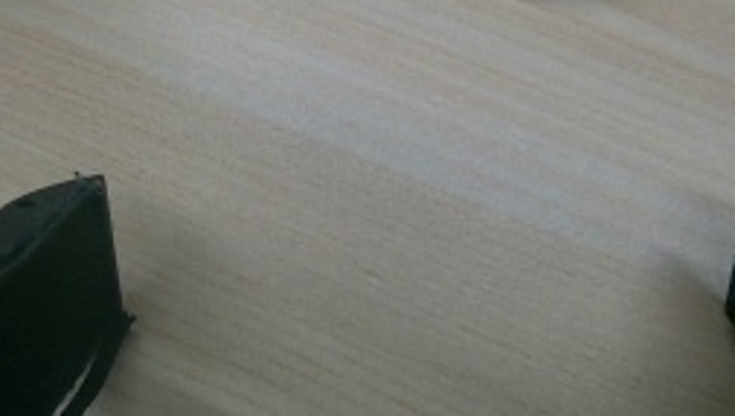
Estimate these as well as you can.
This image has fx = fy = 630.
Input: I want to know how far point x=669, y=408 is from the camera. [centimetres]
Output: 9.3 cm.
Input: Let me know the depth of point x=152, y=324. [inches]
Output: 3.8 in.
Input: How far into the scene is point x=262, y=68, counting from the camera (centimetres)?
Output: 11.5 cm.
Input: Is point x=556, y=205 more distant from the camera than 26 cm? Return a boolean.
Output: False
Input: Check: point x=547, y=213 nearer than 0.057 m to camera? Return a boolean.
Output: False
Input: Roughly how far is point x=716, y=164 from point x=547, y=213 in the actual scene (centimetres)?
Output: 3.1 cm.
